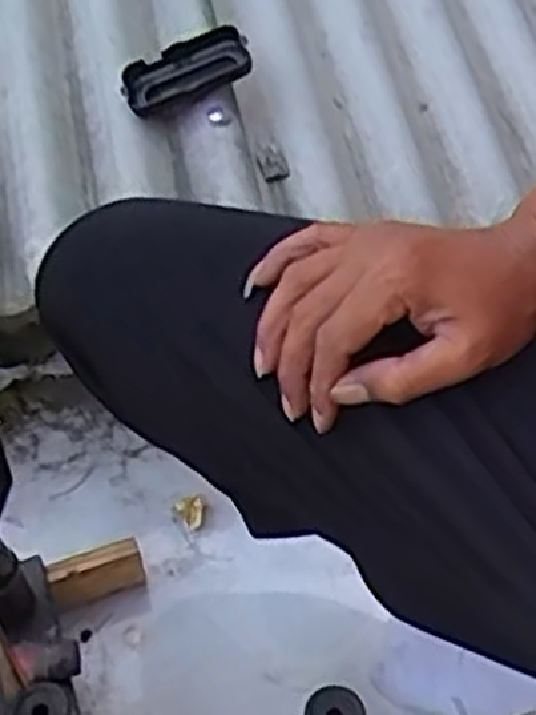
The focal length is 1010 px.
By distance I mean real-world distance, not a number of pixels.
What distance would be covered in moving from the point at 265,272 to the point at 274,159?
0.334 m

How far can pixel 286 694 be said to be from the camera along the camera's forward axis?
76.5 cm

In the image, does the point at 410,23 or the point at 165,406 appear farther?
the point at 410,23

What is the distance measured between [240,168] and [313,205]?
0.228 feet

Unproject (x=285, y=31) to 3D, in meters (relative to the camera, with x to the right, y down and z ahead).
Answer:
(0.017, -0.306, 0.952)

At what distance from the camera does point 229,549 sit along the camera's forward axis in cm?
85.4

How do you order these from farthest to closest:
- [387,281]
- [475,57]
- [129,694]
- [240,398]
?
1. [475,57]
2. [129,694]
3. [240,398]
4. [387,281]

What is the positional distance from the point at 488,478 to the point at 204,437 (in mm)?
193

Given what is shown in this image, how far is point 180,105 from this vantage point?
874mm

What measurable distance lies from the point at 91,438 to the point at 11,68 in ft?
1.122

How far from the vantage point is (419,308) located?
50.6 centimetres

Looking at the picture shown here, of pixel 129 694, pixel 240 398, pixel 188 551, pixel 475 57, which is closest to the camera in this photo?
pixel 240 398

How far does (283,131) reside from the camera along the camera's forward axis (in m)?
0.887

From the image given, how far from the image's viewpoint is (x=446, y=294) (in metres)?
0.501

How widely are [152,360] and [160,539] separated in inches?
10.72

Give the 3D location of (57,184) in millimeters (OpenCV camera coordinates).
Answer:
(-172, -142, 846)

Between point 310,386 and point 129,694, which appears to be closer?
point 310,386

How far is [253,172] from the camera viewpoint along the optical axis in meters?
0.862

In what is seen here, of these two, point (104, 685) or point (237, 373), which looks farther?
point (104, 685)

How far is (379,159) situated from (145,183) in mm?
201

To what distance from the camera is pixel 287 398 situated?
0.540 m

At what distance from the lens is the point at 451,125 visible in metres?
0.907

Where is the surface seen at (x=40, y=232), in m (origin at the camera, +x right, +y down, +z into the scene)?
(-0.182, -0.100, 0.825)
